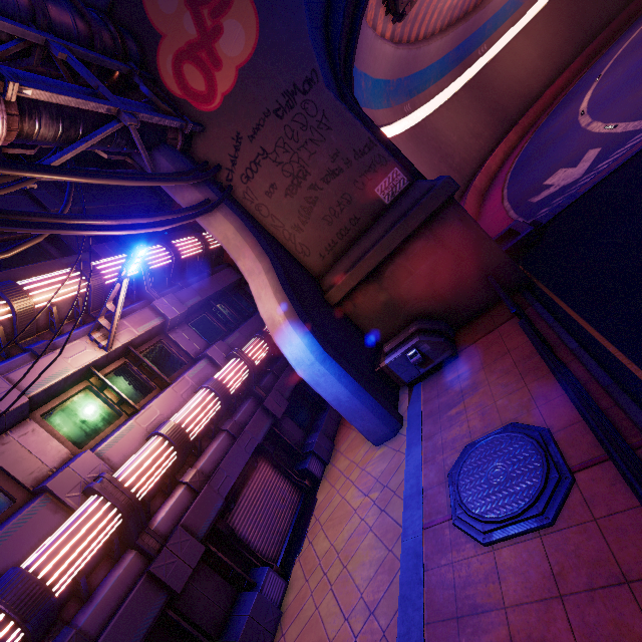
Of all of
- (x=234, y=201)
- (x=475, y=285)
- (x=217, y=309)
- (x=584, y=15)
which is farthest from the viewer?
(x=584, y=15)

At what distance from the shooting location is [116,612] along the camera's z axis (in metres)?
5.55

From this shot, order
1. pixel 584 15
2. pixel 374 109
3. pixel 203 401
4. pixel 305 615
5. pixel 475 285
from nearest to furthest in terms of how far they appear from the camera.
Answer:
pixel 305 615, pixel 203 401, pixel 475 285, pixel 374 109, pixel 584 15

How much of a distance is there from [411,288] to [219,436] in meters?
7.52

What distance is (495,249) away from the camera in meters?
9.50

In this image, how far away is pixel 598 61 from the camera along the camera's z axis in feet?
102

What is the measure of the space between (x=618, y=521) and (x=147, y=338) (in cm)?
1066

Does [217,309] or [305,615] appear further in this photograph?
[217,309]

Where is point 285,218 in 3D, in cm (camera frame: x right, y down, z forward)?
(-125, -361, 1127)

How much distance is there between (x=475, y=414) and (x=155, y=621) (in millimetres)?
7269

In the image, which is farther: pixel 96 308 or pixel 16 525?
pixel 96 308

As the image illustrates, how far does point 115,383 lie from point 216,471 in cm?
357

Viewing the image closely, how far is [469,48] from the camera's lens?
101 feet

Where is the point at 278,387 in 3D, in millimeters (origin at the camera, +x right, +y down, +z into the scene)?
(-1531, 2396, 11531)

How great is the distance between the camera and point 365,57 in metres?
15.8

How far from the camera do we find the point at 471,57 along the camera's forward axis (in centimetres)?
3122

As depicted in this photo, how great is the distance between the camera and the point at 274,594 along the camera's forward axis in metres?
7.28

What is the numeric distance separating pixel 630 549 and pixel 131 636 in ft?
24.4

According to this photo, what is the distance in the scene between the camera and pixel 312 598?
6.67 metres

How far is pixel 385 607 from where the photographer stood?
525 cm

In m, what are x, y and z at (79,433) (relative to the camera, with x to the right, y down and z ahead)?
(-5.51, 2.58, 7.33)

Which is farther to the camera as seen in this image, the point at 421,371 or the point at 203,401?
the point at 421,371

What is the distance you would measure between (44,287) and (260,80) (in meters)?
8.33
